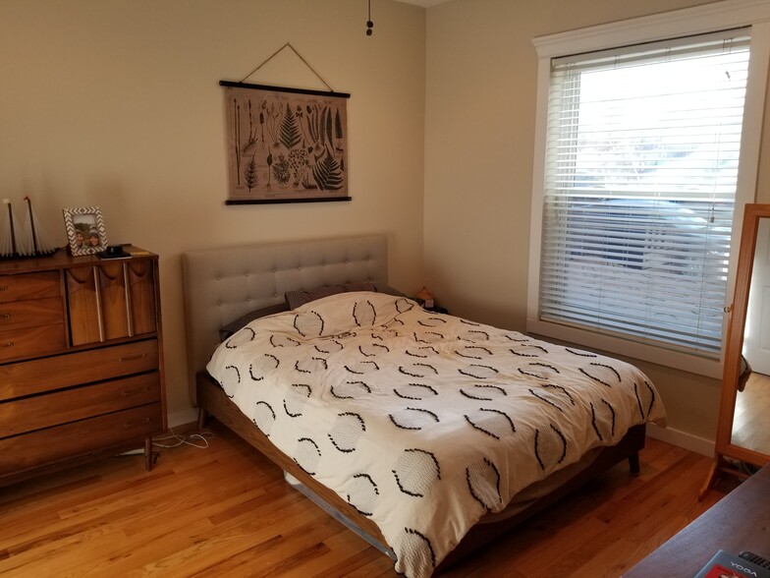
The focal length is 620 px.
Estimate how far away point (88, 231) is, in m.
2.91
